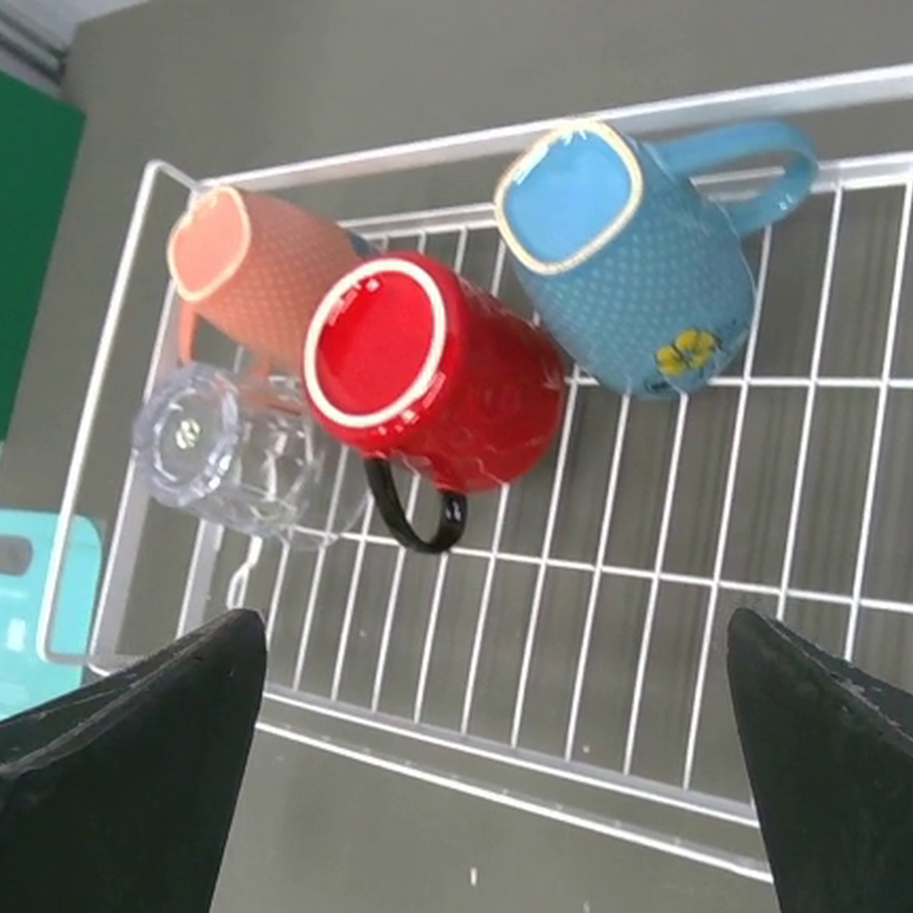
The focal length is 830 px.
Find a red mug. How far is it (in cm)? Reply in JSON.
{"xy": [427, 379], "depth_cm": 31.4}
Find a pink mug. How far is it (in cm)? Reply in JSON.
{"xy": [254, 263], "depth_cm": 35.3}
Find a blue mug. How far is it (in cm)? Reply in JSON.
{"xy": [630, 265], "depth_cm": 27.5}
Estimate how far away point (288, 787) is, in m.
0.48
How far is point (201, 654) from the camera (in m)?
0.12
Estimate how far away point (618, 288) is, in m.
0.28
